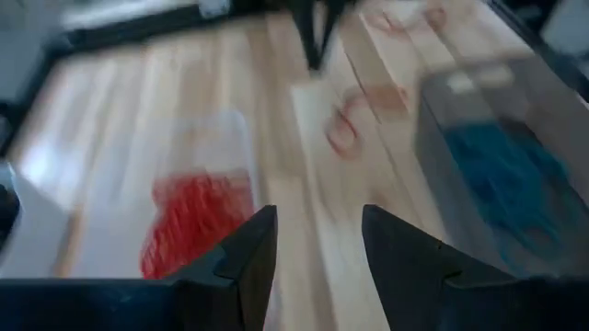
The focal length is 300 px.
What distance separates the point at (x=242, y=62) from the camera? 45.7 cm
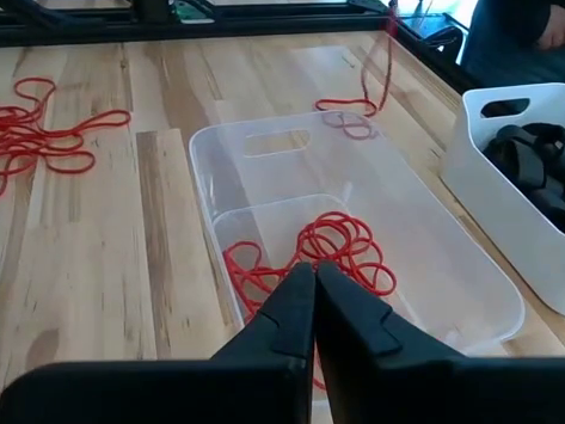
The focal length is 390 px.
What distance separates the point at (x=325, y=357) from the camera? 8.5 cm
